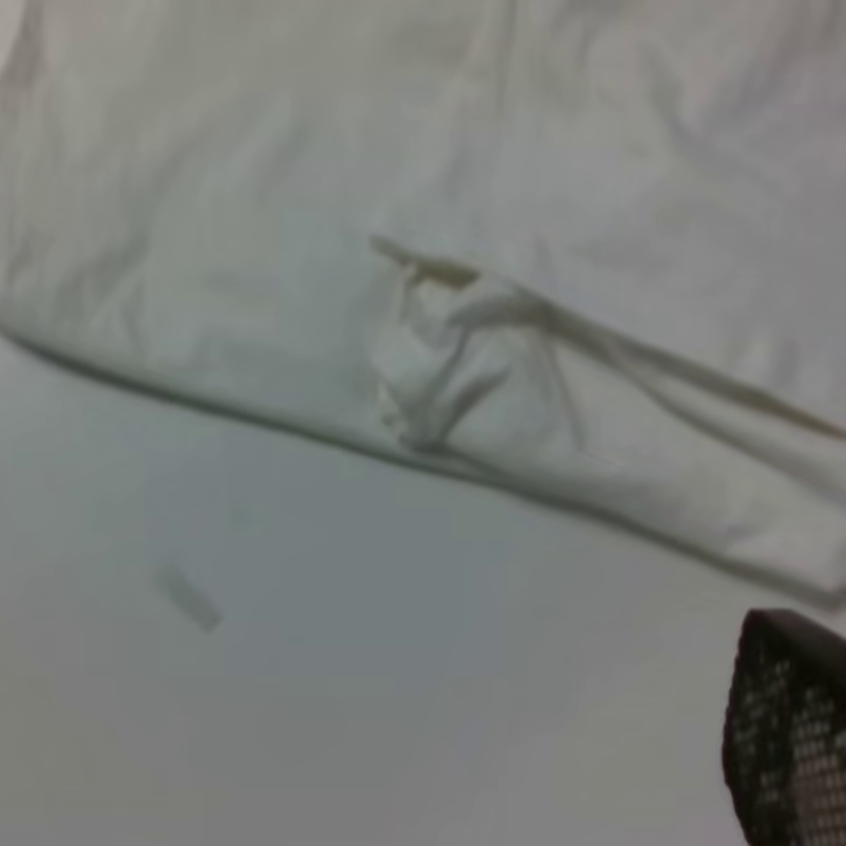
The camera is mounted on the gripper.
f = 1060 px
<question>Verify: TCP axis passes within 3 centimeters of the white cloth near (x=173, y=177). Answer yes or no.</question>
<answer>no</answer>
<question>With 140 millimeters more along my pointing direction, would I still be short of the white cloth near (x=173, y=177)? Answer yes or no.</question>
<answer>yes</answer>
